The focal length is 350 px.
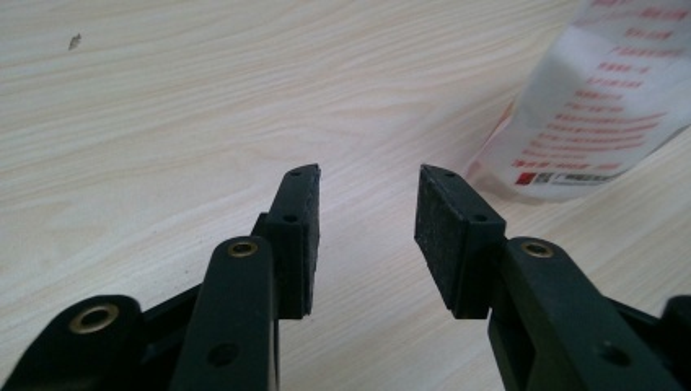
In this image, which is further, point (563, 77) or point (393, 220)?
point (393, 220)

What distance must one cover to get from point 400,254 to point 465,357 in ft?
0.172

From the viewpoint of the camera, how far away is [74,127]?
0.620 feet

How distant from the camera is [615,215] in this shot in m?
0.200

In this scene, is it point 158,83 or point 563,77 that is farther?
point 158,83

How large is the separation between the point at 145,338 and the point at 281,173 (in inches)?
5.19

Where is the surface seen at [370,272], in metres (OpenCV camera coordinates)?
(0.013, 0.037, 0.166)

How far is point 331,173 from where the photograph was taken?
19.3cm

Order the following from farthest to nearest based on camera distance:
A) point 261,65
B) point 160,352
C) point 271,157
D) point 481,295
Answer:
point 261,65 → point 271,157 → point 481,295 → point 160,352

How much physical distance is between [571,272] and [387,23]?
0.819ft

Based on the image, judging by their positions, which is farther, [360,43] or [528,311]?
[360,43]

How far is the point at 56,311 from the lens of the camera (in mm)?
143

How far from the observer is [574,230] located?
0.191m

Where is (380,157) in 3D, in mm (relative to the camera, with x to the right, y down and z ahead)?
(21, -22, 202)

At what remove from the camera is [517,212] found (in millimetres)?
194

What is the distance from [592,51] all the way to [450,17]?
18.4 cm

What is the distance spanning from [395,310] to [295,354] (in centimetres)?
4.7

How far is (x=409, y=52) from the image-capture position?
0.254 m

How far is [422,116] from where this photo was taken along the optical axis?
223 mm

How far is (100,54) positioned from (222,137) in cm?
10.3

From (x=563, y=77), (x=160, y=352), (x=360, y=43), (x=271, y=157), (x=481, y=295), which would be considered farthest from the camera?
(x=360, y=43)

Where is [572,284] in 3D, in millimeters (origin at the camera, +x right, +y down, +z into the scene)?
(42, 17, 65)

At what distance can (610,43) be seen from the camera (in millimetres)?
122
